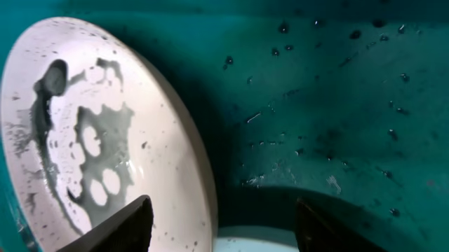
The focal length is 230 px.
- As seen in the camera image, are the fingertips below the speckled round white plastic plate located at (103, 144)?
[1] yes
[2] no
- [1] yes
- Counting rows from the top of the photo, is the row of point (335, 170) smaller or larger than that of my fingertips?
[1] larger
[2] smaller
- [2] smaller
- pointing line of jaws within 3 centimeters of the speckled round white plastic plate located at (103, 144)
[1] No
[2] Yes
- [1] No
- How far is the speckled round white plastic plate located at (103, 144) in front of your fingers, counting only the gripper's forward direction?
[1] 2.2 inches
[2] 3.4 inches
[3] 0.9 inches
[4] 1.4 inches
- [1] 2.2 inches
